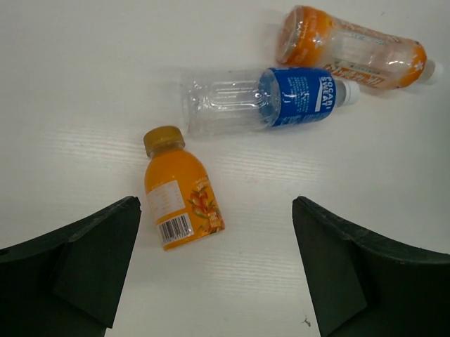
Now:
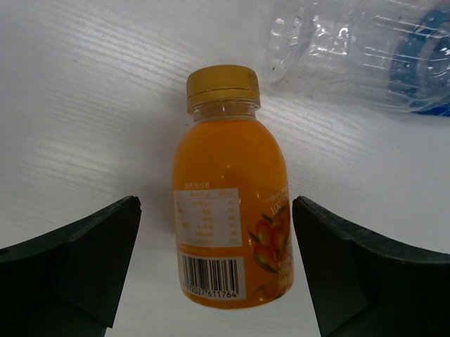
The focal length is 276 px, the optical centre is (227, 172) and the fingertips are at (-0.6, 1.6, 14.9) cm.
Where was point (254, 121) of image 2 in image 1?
[182, 150]
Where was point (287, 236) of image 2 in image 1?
[211, 201]
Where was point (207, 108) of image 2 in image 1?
[156, 149]
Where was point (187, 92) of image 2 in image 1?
[144, 145]
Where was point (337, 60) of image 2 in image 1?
[215, 112]
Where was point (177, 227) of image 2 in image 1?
[153, 212]
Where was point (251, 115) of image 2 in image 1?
[180, 147]
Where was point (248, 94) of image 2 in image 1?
[176, 138]
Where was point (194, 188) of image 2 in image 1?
[156, 187]
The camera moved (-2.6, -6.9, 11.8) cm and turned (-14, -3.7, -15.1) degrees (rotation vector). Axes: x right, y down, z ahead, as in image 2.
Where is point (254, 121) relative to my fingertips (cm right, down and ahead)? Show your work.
Match in image 1: (182, 150)
Lens distortion: small
Corrected for the turn = (182, 150) rotated by (14, 3.7, 15.1) degrees = (215, 71)
Parallax in y = 71 - 121 = -50 px
Pixels from centre = 71 - 172 = -101 px
Depth = (focal length * move down - pixels from centre * move ahead) / parallax = (276 * (-6.9) - (-101) * 11.8) / (-50) = (-1904.4 - (-1191.8)) / (-50) = -712.6 / (-50) = 14.3 cm
Right of the camera = (x - centre x) * depth / focal length = (254 - 227) * 14.3 / 276 = 1.4 cm
Down from the camera = (y - centre y) * depth / focal length = (121 - 172) * 14.3 / 276 = -2.6 cm
Offset = (right, down, depth) - fingertips = (1.4, -2.6, 14.3) - (-0.6, 1.6, 14.9) = (2.0, -4.2, -0.6) cm
Between the fingers? no
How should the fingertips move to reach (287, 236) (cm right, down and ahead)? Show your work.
Match in image 1: (211, 201)
Lens distortion: small
Corrected for the turn = (211, 201) rotated by (14, 3.7, 15.1) degrees = (231, 131)
Parallax in y = 131 - 236 = -105 px
Pixels from centre = 131 - 172 = -41 px
Depth = (focal length * move down - pixels from centre * move ahead) / parallax = (276 * (-6.9) - (-41) * 11.8) / (-105) = (-1904.4 - (-483.8)) / (-105) = -1420.6 / (-105) = 13.5 cm
Right of the camera = (x - centre x) * depth / focal length = (287 - 227) * 13.5 / 276 = 2.9 cm
Down from the camera = (y - centre y) * depth / focal length = (236 - 172) * 13.5 / 276 = 3.1 cm
Offset = (right, down, depth) - fingertips = (2.9, 3.1, 13.5) - (-0.6, 1.6, 14.9) = (3.5, 1.5, -1.4) cm
Between the fingers? maybe
